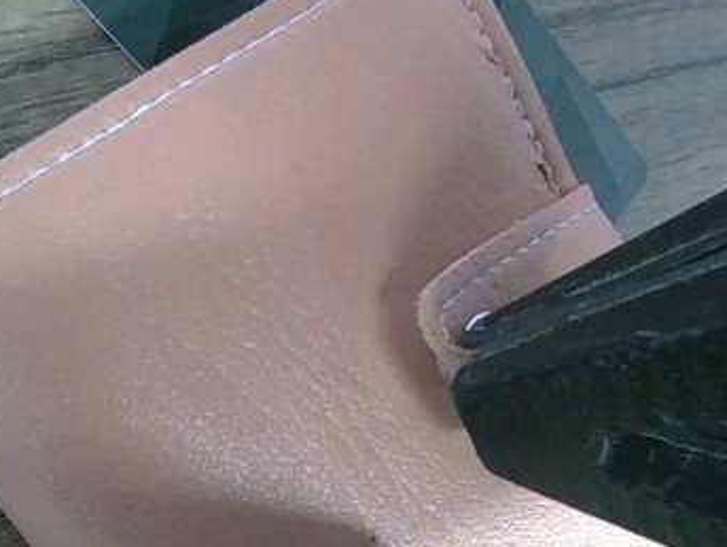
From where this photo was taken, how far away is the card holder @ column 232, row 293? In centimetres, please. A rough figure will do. 9
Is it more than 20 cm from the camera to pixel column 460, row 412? no
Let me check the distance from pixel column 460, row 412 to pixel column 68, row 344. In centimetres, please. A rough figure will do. 4
